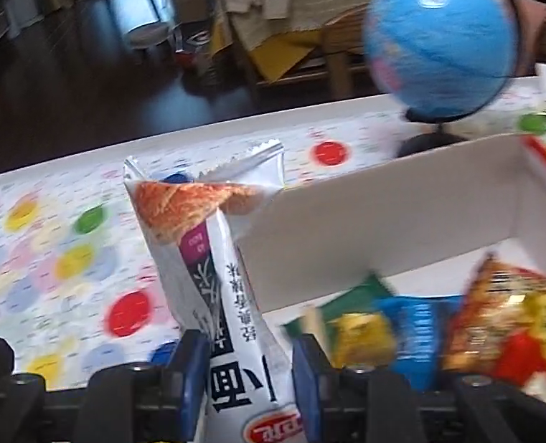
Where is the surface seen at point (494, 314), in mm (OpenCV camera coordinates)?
(138, 57, 309)

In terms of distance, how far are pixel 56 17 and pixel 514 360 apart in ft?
15.50

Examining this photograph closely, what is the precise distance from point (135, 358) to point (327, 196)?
0.647 feet

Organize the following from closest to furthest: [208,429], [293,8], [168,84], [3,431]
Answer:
[3,431], [208,429], [293,8], [168,84]

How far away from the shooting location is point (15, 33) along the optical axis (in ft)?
13.26

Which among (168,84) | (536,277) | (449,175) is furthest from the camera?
(168,84)

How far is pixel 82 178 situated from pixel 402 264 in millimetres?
409

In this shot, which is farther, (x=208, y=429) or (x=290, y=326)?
(x=290, y=326)

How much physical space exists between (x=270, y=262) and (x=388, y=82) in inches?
7.43

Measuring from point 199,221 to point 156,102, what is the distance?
8.025ft

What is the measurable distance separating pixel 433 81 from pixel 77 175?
44.3 cm

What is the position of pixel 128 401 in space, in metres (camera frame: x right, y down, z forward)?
(-0.024, 0.030, 0.083)

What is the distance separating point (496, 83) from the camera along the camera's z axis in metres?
0.42

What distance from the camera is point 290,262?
39.8 cm

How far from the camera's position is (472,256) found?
42.9cm

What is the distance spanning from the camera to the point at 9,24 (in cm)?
395.7

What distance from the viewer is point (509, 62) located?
1.366ft

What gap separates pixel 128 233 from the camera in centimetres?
53.3

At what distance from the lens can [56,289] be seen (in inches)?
19.14

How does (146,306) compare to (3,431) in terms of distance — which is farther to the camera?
(146,306)

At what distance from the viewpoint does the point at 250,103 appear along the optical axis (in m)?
2.23

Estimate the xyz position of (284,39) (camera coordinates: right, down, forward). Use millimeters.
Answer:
(48, -712, 2022)

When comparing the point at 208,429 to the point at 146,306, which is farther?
the point at 146,306
